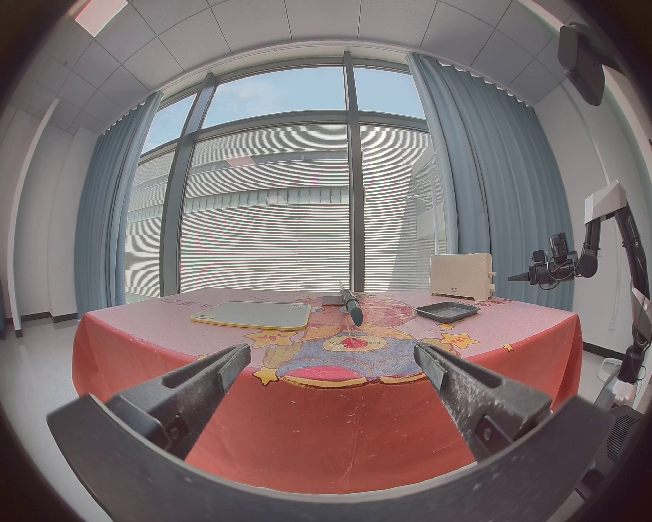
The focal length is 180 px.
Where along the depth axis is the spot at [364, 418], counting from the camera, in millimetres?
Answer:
150
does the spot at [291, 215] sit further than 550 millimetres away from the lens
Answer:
yes
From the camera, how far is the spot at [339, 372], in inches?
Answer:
6.8
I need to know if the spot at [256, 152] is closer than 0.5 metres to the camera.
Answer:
no
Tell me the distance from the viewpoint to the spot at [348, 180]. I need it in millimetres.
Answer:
1085
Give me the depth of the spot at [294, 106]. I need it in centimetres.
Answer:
114.5
